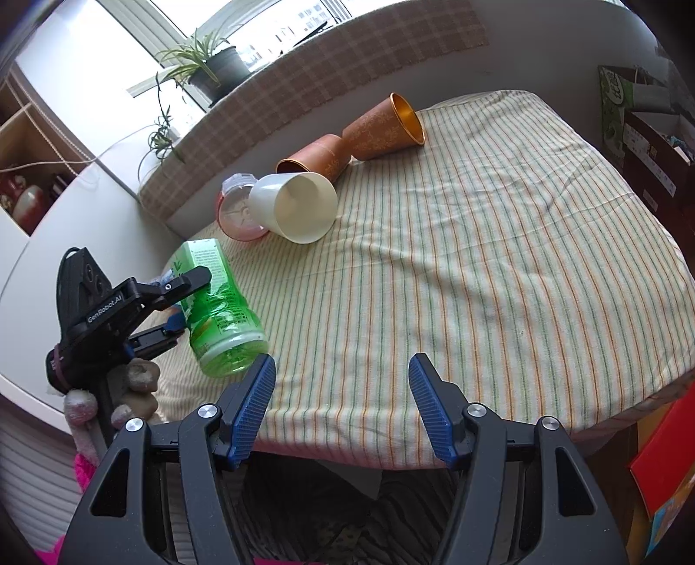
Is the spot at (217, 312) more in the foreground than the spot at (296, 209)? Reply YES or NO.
YES.
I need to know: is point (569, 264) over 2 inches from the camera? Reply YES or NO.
YES.
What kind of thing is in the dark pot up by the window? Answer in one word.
Plant
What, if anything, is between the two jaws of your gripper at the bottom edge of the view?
Your gripper's jaws are open and holding nothing.
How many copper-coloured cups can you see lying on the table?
There are two copper-coloured cups.
